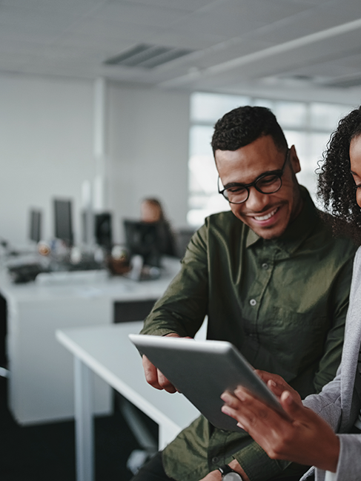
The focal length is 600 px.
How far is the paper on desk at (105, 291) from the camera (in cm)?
410.2
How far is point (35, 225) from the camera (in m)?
6.312
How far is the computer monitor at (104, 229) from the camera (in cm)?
549.6
